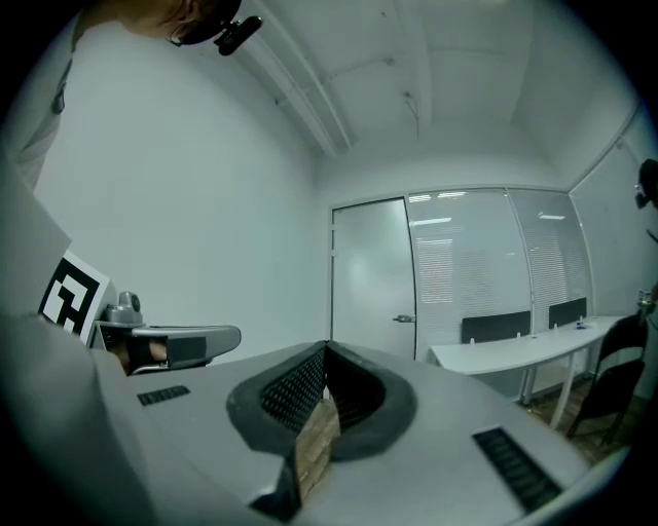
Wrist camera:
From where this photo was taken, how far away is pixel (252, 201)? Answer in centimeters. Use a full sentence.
Pixel (252, 201) has a depth from the camera of 114.4 centimeters.
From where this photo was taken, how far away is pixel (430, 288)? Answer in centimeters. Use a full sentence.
Pixel (430, 288) has a depth from the camera of 133.3 centimeters.
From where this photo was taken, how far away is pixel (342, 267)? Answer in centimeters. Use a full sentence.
Pixel (342, 267) has a depth from the camera of 176.4 centimeters.
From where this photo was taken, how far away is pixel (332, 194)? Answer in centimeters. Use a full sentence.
Pixel (332, 194) has a depth from the camera of 199.2 centimeters.
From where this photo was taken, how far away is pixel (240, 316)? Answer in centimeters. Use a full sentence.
Pixel (240, 316) has a depth from the camera of 96.7 centimeters.
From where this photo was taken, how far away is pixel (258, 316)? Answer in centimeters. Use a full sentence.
Pixel (258, 316) has a depth from the camera of 111.2 centimeters.
